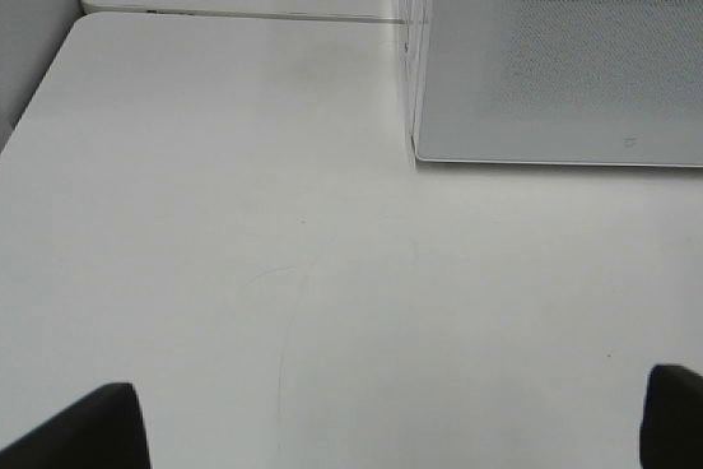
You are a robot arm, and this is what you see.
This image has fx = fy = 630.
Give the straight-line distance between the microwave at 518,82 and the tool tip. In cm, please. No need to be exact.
About 41 centimeters.
